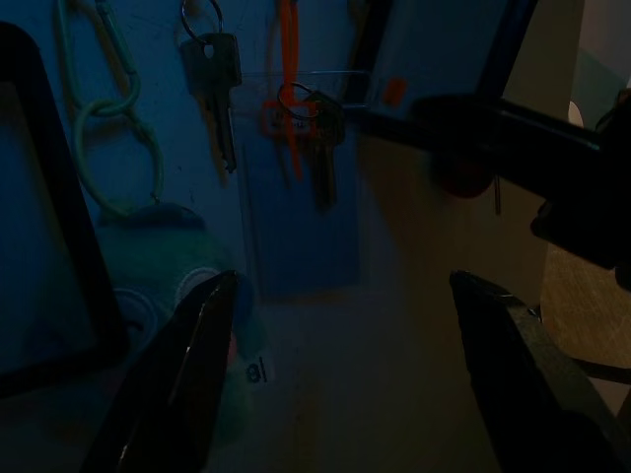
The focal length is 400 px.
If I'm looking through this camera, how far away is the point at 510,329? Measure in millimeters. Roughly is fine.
78 millimeters
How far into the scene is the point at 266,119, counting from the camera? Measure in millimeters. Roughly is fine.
188 millimeters
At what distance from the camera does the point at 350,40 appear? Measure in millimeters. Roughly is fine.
206 millimeters
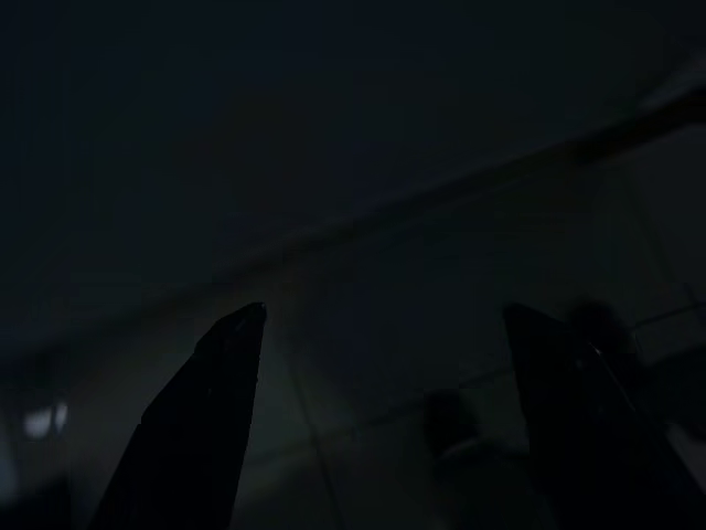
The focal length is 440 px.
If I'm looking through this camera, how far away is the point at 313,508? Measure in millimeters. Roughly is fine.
601 millimeters
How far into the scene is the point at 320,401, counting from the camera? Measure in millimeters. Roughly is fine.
631 millimeters
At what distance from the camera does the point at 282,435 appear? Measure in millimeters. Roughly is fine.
625 millimeters
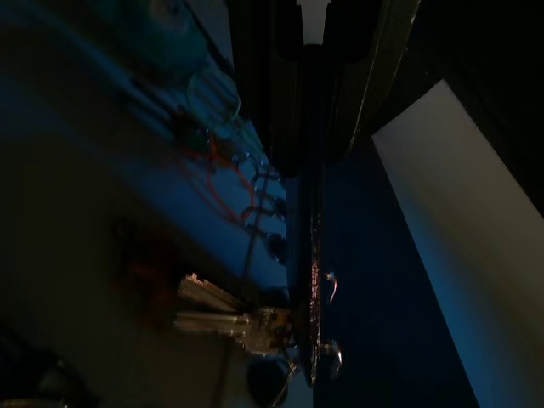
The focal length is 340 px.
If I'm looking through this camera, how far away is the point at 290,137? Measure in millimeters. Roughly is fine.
80 millimeters
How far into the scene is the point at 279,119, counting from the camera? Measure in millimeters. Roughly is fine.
76 millimeters
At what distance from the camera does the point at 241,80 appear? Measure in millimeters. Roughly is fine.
72 millimeters
